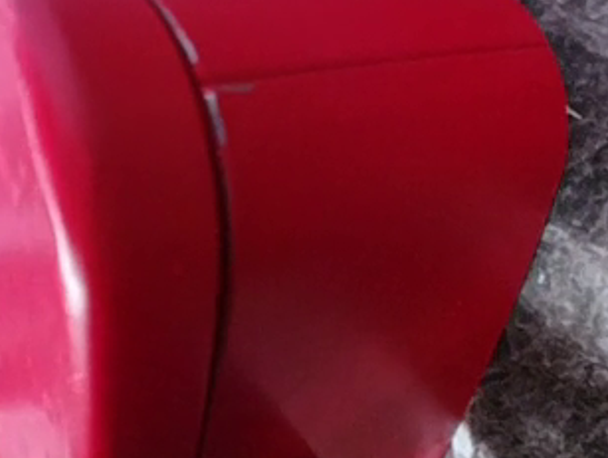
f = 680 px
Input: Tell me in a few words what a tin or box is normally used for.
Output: Storing or holding things.
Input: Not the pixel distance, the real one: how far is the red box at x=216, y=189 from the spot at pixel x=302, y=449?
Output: It's about 1.6 inches.
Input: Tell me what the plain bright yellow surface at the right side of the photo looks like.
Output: The surface at the right is not plain yellow but mottled in dark grey and white.
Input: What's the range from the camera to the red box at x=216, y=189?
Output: I'd say 2.0 inches.
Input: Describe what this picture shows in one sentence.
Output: A blurry close-up shows a glossy red object with a curved edge and a seam, resting on a mottled dark grey and white surface.
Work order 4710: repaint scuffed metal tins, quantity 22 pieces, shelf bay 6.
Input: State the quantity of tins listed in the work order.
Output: The work order lists 22 pieces.
